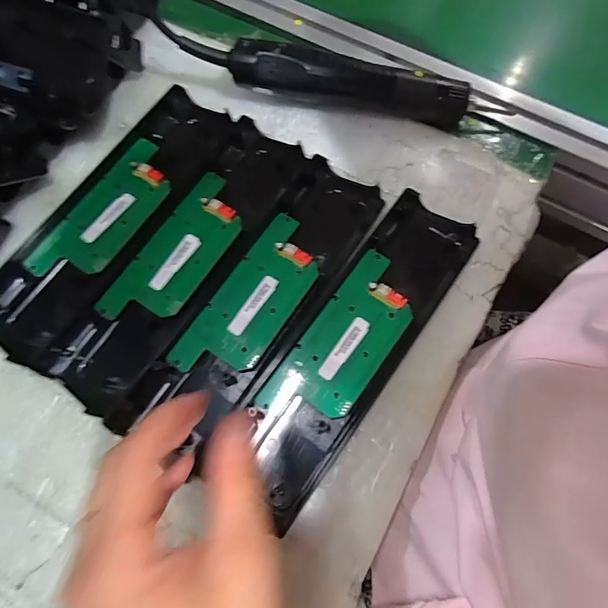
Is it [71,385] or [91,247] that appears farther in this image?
[91,247]

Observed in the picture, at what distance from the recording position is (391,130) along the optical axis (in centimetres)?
33.9

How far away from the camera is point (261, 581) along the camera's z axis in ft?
0.460

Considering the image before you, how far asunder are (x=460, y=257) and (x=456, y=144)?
0.360 feet

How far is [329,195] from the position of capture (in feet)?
1.047

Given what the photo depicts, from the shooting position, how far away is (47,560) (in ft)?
0.804

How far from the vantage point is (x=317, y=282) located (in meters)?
0.293

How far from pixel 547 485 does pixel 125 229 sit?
307mm

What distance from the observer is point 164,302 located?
11.26 inches

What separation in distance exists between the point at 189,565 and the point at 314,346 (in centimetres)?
16.0

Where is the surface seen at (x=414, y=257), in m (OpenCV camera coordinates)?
(0.083, -0.035, 0.295)

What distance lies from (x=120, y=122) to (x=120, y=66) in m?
0.045

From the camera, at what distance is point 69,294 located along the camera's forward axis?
0.294m

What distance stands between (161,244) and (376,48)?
28.0 cm

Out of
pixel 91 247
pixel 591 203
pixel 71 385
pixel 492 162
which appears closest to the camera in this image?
pixel 71 385

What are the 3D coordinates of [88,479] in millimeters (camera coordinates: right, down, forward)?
(-143, 116, 262)

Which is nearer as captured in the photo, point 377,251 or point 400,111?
point 377,251

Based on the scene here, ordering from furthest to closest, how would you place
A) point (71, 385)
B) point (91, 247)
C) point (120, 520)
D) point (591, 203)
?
1. point (591, 203)
2. point (91, 247)
3. point (71, 385)
4. point (120, 520)

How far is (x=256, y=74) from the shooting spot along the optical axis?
1.056ft

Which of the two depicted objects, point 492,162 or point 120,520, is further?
point 492,162

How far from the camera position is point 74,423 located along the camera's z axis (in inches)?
10.84

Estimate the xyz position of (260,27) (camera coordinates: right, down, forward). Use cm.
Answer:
(-4.4, -27.7, 39.5)

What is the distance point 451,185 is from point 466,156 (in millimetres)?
31
